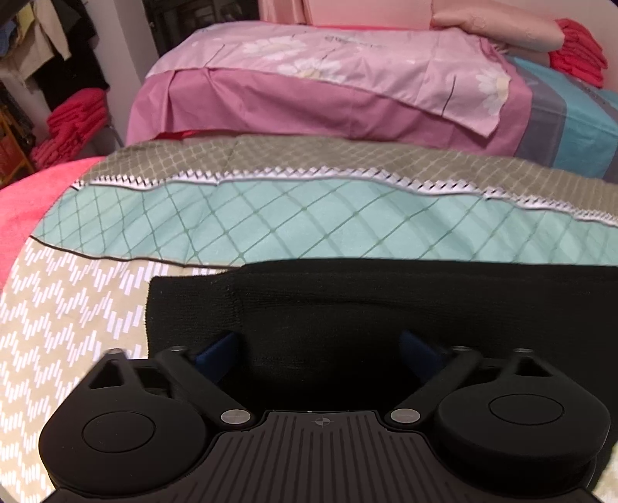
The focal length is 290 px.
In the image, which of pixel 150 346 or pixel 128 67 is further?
pixel 128 67

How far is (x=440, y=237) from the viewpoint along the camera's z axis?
0.20 m

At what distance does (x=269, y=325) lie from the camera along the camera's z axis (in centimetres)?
15.5

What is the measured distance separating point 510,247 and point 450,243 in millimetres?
53

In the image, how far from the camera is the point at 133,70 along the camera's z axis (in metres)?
1.12

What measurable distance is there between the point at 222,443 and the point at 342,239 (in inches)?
6.35

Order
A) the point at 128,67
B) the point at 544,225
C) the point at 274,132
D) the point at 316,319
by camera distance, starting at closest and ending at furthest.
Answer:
the point at 316,319
the point at 544,225
the point at 274,132
the point at 128,67

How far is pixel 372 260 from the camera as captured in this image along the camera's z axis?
0.18 m

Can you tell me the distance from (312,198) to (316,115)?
0.50m

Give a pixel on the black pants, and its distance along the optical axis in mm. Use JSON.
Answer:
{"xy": [386, 302], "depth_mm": 156}

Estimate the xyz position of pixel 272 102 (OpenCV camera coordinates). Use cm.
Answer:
(-11.3, -38.0, 60.5)

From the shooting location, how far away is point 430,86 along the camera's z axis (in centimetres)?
53.8

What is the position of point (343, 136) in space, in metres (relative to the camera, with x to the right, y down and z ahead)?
(0.058, -0.307, 0.658)

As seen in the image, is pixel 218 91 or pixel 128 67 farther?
pixel 128 67

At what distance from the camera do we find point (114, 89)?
119.9 cm

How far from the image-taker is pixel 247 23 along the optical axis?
74.1cm

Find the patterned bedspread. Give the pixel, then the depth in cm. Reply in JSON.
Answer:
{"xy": [270, 228], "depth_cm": 20.2}

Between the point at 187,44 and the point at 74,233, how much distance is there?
78.2 centimetres

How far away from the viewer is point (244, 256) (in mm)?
193
